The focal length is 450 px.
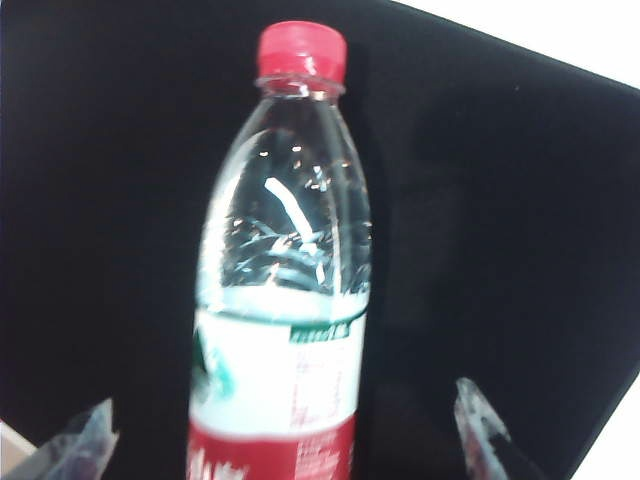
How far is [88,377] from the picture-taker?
240 millimetres

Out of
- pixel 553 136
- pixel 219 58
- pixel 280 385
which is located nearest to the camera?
pixel 280 385

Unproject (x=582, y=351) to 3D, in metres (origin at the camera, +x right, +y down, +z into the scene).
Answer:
(0.099, 0.043, 0.176)

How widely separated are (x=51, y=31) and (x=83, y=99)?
0.135ft

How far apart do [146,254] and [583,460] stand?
21.1 cm

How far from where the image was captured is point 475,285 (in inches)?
7.24

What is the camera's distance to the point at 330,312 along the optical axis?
154 millimetres

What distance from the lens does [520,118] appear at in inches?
6.92

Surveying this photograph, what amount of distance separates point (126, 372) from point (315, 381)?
127mm

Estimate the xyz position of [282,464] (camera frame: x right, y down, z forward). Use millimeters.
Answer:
(-15, 76, 154)

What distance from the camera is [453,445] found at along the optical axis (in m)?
0.191

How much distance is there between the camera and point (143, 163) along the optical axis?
0.222 meters

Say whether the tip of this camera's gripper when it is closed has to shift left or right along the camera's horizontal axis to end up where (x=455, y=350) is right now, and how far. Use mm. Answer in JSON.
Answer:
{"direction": "right", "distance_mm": 62}

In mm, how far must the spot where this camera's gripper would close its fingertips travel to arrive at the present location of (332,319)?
60

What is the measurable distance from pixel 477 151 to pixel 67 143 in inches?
7.86

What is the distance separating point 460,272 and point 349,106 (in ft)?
0.273

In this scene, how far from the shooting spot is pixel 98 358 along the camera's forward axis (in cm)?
23.7

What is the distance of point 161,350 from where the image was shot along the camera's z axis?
0.226m

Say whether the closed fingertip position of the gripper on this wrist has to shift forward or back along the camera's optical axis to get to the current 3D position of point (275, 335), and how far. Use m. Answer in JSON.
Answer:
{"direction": "forward", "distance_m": 0.053}

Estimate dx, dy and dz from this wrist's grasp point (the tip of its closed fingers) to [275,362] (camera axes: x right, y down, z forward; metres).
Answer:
(-0.008, 0.003, 0.053)

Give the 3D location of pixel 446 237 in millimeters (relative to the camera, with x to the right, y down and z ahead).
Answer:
(49, 0, 185)

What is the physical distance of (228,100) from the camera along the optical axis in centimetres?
20.8

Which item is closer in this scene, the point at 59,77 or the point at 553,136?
the point at 553,136

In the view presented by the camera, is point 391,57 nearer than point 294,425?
No

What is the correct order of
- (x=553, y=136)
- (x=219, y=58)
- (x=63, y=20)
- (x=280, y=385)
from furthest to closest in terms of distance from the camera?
(x=63, y=20), (x=219, y=58), (x=553, y=136), (x=280, y=385)

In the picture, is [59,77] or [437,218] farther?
[59,77]

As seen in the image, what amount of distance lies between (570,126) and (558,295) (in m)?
0.064
